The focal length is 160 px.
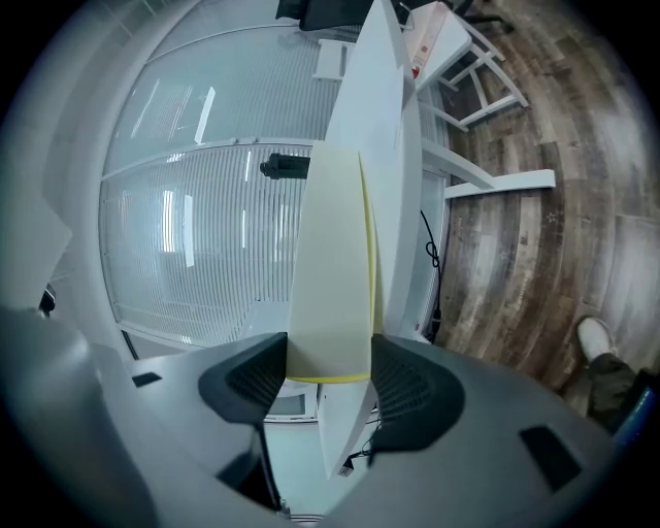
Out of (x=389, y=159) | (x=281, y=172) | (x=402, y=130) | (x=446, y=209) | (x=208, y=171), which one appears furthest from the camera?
(x=446, y=209)

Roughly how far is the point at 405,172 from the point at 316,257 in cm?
8.7

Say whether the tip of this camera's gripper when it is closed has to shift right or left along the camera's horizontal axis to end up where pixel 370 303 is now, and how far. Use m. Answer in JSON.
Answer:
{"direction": "right", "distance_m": 0.035}

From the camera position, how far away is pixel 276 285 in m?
0.72

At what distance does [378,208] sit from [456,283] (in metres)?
0.87

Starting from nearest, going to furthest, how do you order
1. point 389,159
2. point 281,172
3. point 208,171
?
point 389,159 → point 281,172 → point 208,171

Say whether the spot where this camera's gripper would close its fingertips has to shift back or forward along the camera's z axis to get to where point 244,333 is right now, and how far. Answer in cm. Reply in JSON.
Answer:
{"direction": "forward", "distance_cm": 31.0}

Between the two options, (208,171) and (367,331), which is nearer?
(367,331)

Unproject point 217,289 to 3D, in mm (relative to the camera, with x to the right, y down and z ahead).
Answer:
(-577, 147, 677)

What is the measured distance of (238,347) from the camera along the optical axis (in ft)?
0.20

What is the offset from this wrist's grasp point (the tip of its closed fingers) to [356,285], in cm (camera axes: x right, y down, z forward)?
(2.5, -3.6, 0.1)

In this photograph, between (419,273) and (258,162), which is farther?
(419,273)

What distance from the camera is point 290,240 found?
691 mm

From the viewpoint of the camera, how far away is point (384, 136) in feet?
0.39

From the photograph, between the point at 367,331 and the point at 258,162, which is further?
the point at 258,162

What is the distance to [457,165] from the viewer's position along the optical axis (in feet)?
1.23

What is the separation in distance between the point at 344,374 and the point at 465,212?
0.94 m

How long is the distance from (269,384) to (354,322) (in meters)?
0.06

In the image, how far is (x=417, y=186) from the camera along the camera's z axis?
9.5 centimetres

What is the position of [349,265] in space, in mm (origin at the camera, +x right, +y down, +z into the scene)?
(13, 4, 111)

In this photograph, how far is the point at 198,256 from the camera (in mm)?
634

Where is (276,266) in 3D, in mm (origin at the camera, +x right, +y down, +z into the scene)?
(-254, 29, 704)

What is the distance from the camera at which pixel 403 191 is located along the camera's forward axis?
95 mm

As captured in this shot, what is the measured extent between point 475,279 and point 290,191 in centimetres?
97.3

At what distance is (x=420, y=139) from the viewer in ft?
0.29

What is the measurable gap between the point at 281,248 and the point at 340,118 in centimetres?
55.0

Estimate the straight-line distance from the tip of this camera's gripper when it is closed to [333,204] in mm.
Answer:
101
